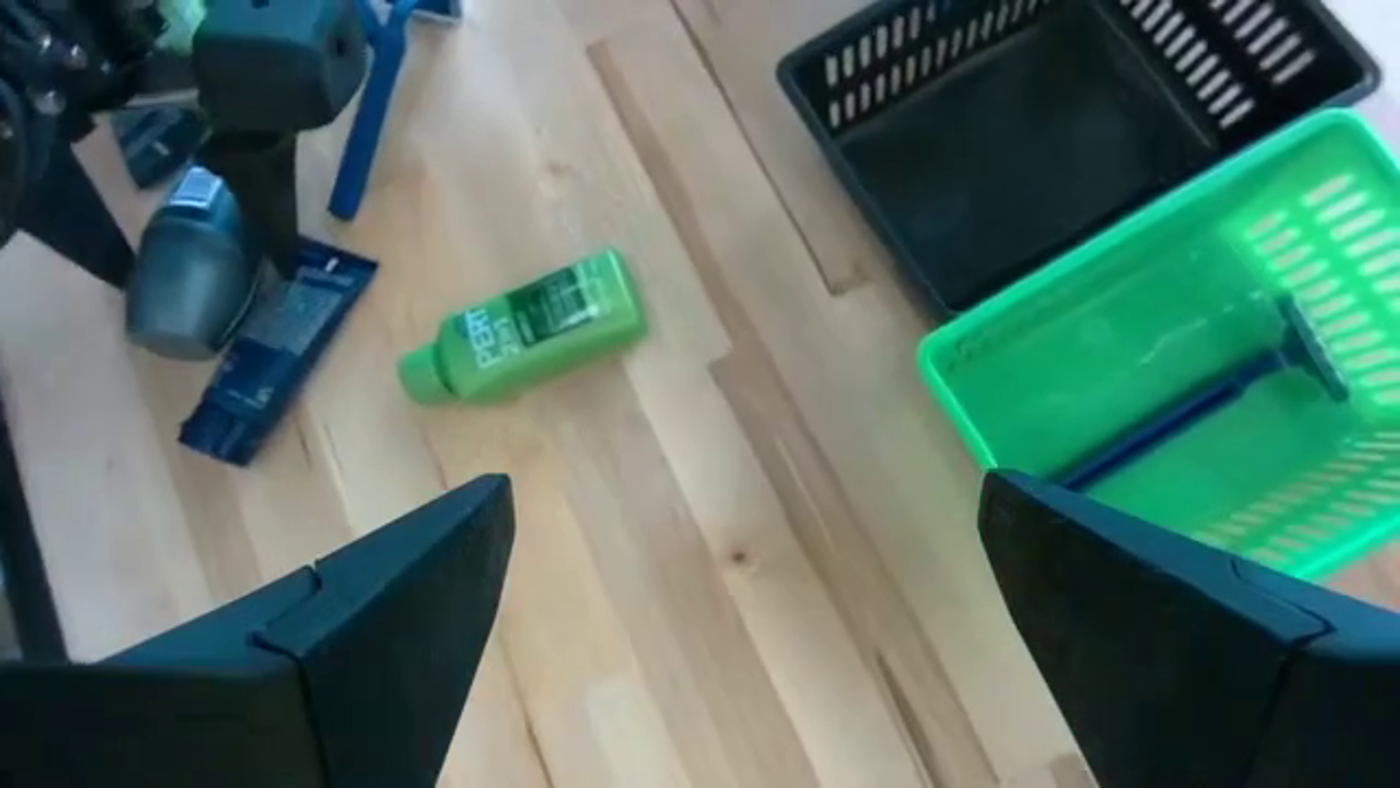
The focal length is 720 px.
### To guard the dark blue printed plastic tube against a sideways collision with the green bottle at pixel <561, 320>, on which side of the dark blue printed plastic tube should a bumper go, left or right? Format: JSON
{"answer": "right"}

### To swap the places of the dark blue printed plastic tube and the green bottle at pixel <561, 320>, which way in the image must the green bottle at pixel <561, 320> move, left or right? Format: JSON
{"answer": "left"}

